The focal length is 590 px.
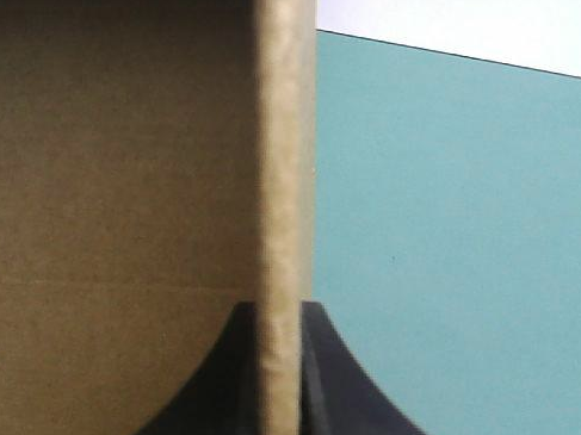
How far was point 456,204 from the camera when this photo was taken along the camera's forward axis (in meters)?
0.491

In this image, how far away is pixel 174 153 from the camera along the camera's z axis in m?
0.160

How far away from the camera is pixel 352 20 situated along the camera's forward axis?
1.867 ft

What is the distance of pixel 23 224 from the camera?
6.38 inches

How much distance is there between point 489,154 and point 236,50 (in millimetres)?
401

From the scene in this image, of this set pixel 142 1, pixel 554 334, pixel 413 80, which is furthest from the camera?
pixel 413 80

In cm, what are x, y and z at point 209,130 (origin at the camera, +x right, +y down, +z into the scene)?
(-2.2, -2.4, 15.9)

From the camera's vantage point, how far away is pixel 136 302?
0.168 meters

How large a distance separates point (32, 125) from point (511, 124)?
45.6cm

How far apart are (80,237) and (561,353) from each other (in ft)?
1.284

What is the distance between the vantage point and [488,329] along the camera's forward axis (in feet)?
1.477

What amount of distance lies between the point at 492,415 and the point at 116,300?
34.0 centimetres

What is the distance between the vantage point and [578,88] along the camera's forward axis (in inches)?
21.30

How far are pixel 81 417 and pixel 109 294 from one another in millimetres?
39

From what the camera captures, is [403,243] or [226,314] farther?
[403,243]

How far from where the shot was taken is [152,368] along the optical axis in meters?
0.173

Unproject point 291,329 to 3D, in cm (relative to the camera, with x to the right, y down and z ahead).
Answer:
(0.0, 1.6, 8.6)

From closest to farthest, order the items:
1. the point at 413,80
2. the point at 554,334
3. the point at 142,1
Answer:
the point at 142,1, the point at 554,334, the point at 413,80

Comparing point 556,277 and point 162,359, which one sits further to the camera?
point 556,277

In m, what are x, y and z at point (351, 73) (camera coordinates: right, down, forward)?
(0.057, -0.134, 0.544)

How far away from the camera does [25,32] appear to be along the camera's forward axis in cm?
15.2
